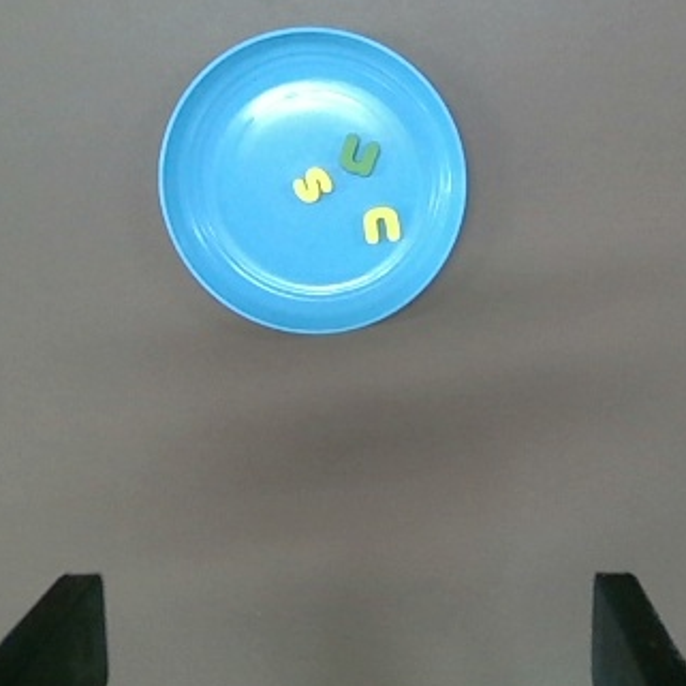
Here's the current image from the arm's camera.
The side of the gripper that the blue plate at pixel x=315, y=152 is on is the left.
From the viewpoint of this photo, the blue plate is 0.547 m away.
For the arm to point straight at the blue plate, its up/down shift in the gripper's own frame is 0.111 m up.
